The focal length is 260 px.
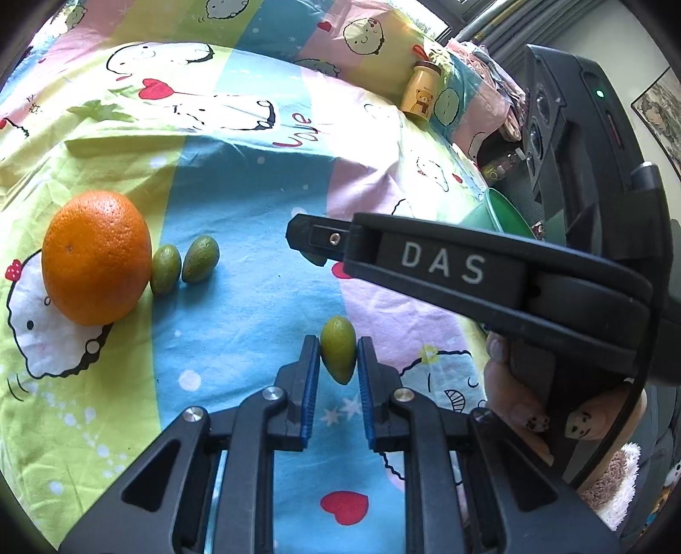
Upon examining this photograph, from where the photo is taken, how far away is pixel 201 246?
0.124m

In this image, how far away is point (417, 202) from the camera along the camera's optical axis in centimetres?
27.5

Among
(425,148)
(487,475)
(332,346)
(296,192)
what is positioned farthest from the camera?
(425,148)

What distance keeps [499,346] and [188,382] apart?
13.9cm

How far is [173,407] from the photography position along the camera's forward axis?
0.094m

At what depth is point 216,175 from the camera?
0.146 metres

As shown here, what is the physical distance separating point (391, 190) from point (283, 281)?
0.421 ft

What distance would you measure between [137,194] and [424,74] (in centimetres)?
54.7

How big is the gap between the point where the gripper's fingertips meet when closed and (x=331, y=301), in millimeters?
41

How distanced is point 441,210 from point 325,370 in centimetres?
24.5

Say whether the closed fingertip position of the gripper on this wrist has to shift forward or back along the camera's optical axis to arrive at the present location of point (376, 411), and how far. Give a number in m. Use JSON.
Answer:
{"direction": "back", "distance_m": 0.061}

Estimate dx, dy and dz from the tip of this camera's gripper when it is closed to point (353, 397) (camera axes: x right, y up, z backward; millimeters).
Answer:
(7, -35, -13)

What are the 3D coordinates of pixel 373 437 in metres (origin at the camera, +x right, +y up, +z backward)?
(0.009, -0.044, -0.062)

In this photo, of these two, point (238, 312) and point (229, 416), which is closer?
point (229, 416)

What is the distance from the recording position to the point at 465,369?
0.519 ft

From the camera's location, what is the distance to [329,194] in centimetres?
20.2

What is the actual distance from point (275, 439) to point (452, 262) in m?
0.065

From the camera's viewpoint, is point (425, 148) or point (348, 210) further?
point (425, 148)

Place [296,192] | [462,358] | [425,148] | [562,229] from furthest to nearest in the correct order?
1. [425,148]
2. [296,192]
3. [462,358]
4. [562,229]

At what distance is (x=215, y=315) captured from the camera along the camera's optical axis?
0.419 feet

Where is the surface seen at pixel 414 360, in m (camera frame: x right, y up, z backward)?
(0.048, -0.054, -0.161)

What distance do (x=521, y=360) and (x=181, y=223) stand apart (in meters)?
0.185

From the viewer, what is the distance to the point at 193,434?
2.09 inches

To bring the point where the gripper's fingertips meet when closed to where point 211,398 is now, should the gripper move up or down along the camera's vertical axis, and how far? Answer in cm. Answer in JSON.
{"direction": "down", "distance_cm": 2.3}

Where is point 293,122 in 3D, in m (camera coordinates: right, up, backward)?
(-0.048, 0.155, -0.224)

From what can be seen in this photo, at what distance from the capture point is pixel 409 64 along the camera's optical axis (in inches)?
15.87

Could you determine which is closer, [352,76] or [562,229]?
[562,229]
